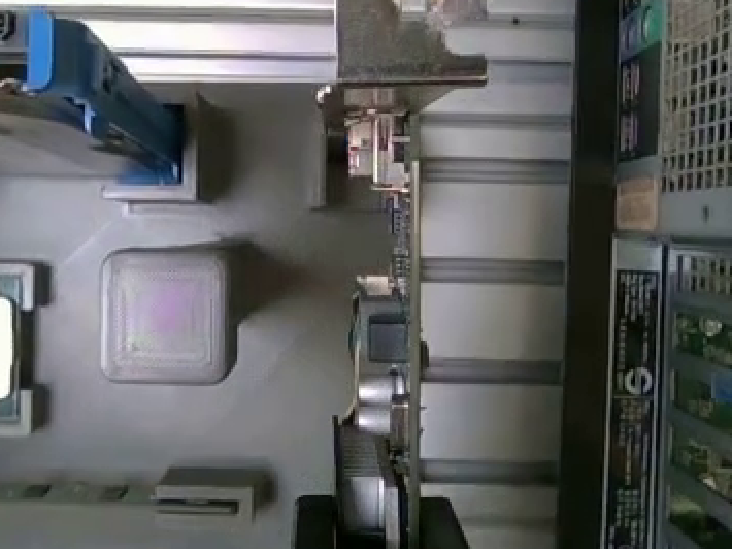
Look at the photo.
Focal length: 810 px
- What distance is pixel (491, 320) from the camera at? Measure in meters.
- Looks like 0.319 m.
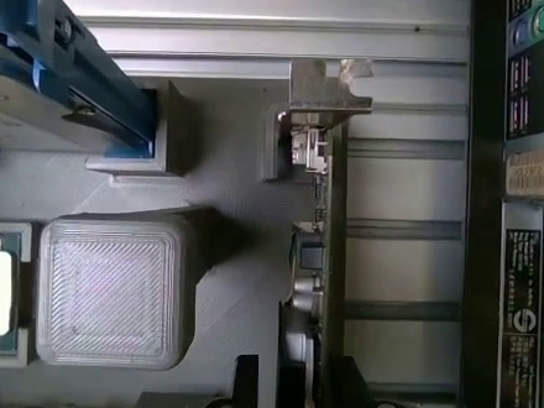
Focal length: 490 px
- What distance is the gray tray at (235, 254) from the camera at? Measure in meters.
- Looks like 0.229 m.
